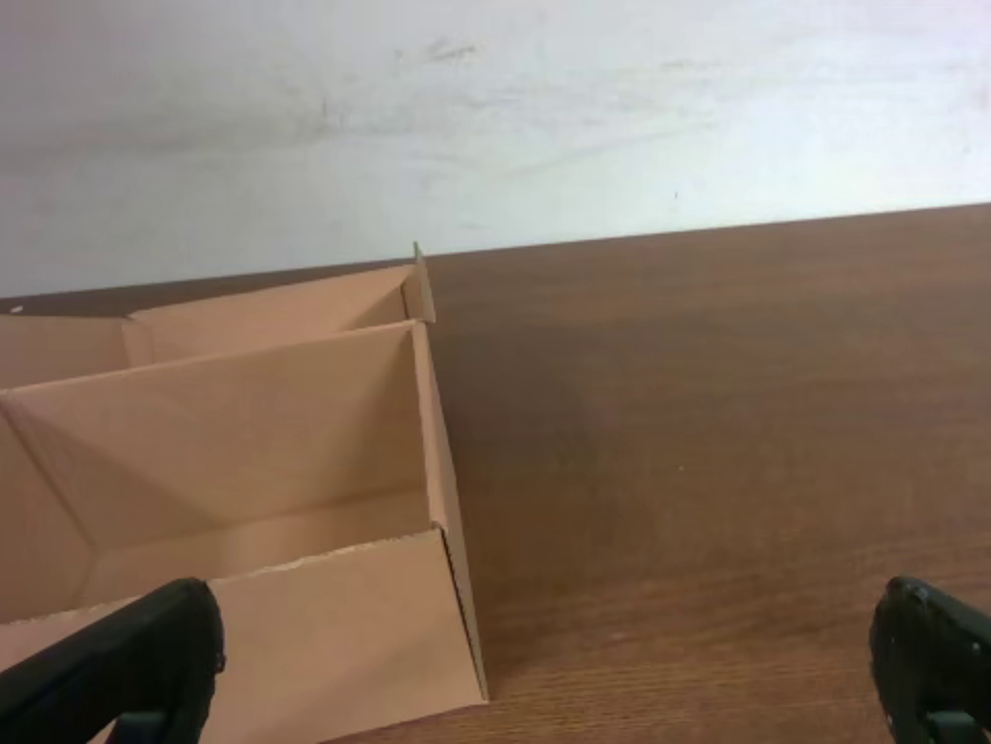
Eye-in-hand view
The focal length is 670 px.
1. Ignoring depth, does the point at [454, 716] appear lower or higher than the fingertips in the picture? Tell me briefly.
The point at [454, 716] is lower in the picture.
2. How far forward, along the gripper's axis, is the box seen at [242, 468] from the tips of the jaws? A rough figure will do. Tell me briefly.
8 in along the approach axis.
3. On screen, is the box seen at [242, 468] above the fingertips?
Yes.
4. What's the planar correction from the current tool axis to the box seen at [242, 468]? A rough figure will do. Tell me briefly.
Move the gripper 6 in left and 5 in down.
